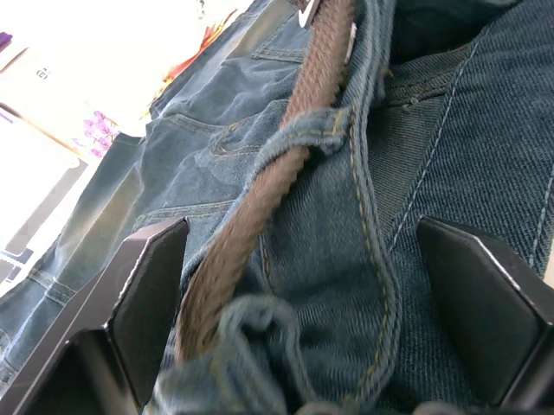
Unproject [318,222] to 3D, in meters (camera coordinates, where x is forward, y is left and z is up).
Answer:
(0.101, -0.012, -0.004)

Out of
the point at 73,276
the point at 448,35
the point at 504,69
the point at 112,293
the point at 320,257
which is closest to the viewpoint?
the point at 112,293

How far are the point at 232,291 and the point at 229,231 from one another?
1.5cm

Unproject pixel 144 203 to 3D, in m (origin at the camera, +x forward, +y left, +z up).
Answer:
(0.293, 0.115, 0.004)

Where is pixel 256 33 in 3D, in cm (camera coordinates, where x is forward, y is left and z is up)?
(35.3, 2.2, 18.2)

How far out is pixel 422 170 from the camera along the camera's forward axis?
113mm

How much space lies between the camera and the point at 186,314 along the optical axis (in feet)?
0.27

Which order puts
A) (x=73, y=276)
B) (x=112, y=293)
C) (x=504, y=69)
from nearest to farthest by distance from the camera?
(x=112, y=293)
(x=504, y=69)
(x=73, y=276)

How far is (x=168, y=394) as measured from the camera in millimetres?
71

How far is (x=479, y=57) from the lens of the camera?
12.2 cm

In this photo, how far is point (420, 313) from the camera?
0.08 meters

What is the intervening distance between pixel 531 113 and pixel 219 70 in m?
0.29

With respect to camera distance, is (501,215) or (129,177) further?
(129,177)

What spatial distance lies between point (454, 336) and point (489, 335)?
0.038 feet

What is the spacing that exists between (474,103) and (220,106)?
0.23m

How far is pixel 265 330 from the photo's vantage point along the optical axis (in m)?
0.07

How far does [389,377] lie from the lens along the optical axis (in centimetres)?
7.4

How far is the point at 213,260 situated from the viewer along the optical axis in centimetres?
8.4

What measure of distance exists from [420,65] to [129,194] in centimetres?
26.7

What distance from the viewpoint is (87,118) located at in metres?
0.43

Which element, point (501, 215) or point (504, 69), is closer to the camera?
point (501, 215)

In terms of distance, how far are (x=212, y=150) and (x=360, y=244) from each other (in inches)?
7.19

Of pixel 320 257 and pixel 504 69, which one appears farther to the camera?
pixel 504 69
